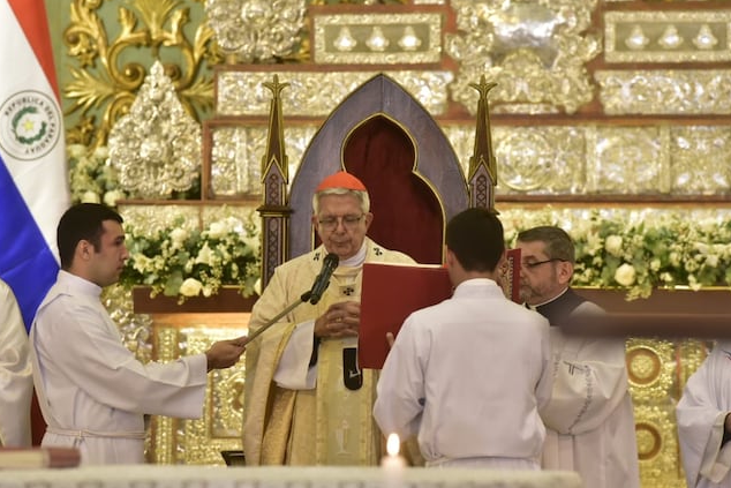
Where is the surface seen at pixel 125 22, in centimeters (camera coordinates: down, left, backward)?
(-147, 160, -1944)

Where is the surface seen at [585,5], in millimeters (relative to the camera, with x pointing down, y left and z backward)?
(-1412, -1300, -17287)

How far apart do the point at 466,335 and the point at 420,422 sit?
19.3 inches

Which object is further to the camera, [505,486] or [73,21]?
[73,21]

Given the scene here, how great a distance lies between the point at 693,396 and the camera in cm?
1189

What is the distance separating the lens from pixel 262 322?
39.0ft

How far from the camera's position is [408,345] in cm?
970

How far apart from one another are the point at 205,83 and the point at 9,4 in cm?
250

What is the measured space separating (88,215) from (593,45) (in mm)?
6550

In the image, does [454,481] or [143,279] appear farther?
[143,279]

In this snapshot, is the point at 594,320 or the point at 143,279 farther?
the point at 143,279

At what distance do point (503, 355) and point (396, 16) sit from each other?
8.15 metres

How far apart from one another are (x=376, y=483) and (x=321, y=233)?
4.35 m

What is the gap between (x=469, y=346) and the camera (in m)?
9.57

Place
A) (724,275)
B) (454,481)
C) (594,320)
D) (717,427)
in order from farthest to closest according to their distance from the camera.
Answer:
(724,275) → (717,427) → (454,481) → (594,320)

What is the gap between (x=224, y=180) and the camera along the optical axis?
17.1 m

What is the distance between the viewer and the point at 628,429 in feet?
39.1

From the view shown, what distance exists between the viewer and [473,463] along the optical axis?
31.6 ft

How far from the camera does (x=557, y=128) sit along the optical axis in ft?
55.5

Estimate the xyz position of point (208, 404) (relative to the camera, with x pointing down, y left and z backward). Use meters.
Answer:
(0.88, 0.86, -16.05)

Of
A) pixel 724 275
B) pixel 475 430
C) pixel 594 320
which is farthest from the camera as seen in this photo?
pixel 724 275

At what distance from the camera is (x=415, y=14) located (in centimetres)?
1754

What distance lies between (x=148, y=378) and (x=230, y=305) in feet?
15.0
